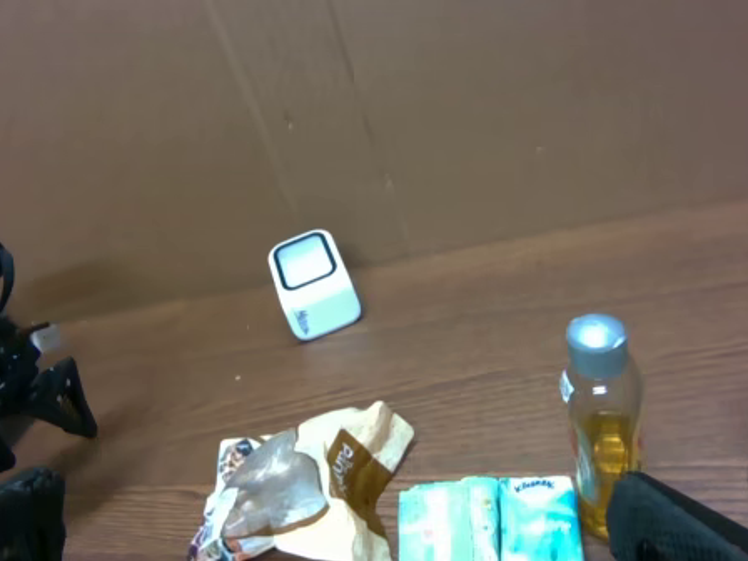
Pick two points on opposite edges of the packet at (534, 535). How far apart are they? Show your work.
Actual size ≈ 4.8 cm
Edge pixels: (503, 535), (580, 535)
Apparent size = 580 − 503 = 77 px
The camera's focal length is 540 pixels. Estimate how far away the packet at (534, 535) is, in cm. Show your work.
Depth = focal length × actual size / apparent size = 540 × 4.8 / 77 = 33.7 cm
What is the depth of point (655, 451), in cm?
40.3
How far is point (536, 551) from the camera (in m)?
0.35
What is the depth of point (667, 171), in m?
0.63
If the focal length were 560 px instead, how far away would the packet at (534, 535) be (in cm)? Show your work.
Depth = focal length × actual size / apparent size = 560 × 4.8 / 77 = 34.9 cm
